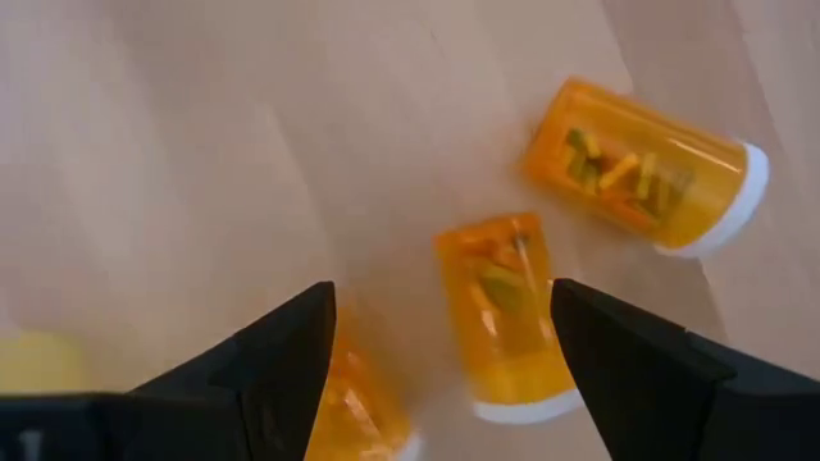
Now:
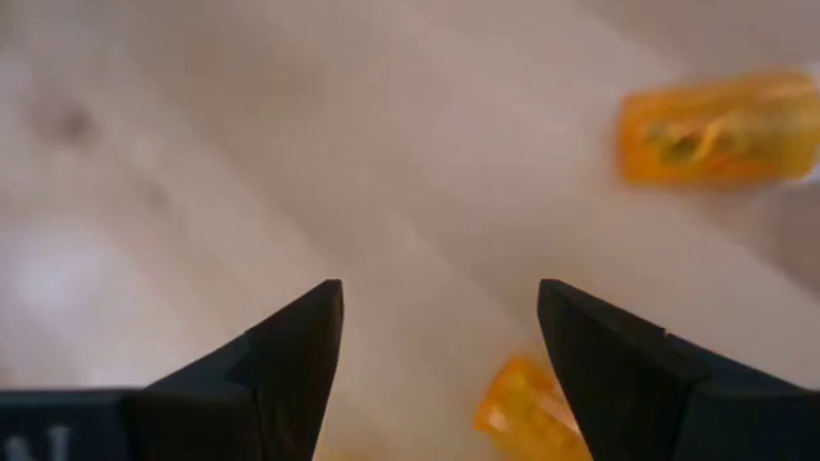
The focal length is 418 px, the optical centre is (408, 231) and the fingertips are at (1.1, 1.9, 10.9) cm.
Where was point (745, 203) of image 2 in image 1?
[613, 247]
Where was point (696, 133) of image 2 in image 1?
[611, 159]
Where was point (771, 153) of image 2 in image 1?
[661, 211]
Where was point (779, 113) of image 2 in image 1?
[687, 176]
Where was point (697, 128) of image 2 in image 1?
[615, 154]
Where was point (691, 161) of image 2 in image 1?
[592, 185]
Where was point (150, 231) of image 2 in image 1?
out of view
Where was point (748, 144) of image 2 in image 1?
[648, 191]
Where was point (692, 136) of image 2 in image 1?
[606, 160]
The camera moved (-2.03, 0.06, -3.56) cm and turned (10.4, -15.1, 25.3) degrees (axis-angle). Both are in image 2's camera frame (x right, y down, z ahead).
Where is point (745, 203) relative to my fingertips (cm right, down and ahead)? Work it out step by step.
Match in image 1: (613, 247)
Lens distortion: small, but there's too little parallax to triangulate reliably
Estimated depth ≈ 17.9 cm
Right of the camera ≈ 14.6 cm
Down from the camera ≈ -1.3 cm
From the fingertips = (right, down, depth) − fingertips = (14.6, -1.3, 17.9) − (1.1, 1.9, 10.9) = (13.5, -3.2, 7.0) cm
Between the fingers? no
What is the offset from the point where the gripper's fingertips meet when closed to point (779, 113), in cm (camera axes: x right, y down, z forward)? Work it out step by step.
Match in image 1: (687, 176)
Lens distortion: small
Corrected for the turn = (687, 176) rotated by (-10.4, 15.1, -25.3) degrees = (816, 83)
Shift in x = 816 − 779 = 37 px
Pixels from centre = 816 − 408 = 408 px
Depth = (focal length × move right − pixels from centre × move ahead) ÷ shift = (418 × (-2.03) − 408 × (-3.56)) ÷ 37 = (-848.54 − (-1452.48)) ÷ 37 = 603.94 ÷ 37 = 16.3 cm
Right of the camera ≈ 14.7 cm
Down from the camera ≈ -4.7 cm
From the fingertips = (right, down, depth) − fingertips = (14.7, -4.7, 16.3) − (1.1, 1.9, 10.9) = (13.6, -6.6, 5.4) cm
Between the fingers? no
